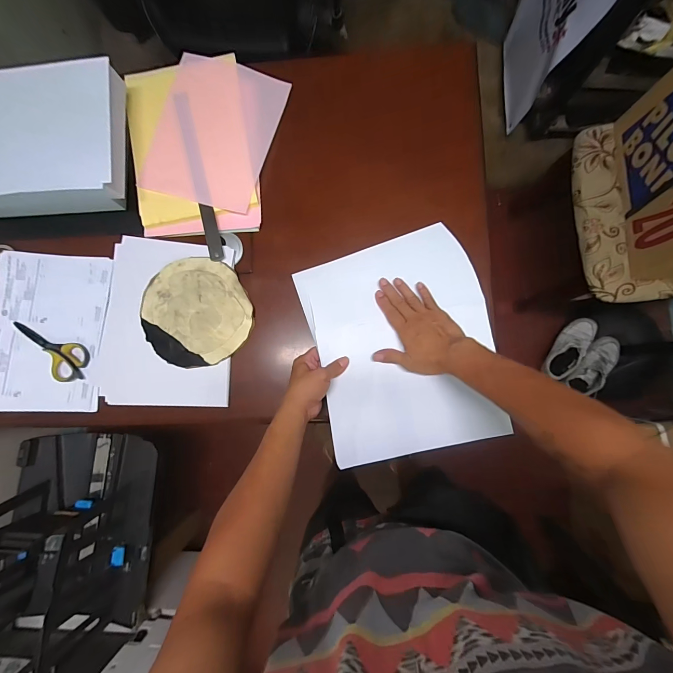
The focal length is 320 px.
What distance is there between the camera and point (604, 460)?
0.276m

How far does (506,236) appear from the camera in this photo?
130.8 centimetres

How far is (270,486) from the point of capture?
384 mm

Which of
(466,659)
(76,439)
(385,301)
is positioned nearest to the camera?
(466,659)

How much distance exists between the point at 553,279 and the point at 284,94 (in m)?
1.133

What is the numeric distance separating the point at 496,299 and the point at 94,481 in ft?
5.118

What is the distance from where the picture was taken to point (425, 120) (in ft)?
1.839

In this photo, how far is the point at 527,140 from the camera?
4.227 ft

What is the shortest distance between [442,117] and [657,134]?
595 millimetres

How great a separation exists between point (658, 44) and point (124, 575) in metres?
2.106

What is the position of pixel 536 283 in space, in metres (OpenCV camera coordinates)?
(0.782, -0.208, 1.263)

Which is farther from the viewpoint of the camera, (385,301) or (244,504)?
(385,301)

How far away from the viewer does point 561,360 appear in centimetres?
115.7

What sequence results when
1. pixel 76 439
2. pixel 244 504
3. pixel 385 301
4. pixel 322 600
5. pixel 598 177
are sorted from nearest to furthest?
pixel 322 600
pixel 244 504
pixel 385 301
pixel 598 177
pixel 76 439

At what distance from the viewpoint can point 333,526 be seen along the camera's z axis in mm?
492

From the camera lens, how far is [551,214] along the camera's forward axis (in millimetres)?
1173

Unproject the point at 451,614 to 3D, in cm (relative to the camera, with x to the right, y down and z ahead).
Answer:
(8.4, 20.3, 23.6)

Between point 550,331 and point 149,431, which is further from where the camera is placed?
point 550,331

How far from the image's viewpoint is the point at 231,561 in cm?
31.5

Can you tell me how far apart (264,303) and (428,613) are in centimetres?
48.4

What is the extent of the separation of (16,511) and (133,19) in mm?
1840

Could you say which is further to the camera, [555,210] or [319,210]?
[555,210]

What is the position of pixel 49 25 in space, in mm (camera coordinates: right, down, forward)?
(-999, -1084, 1125)
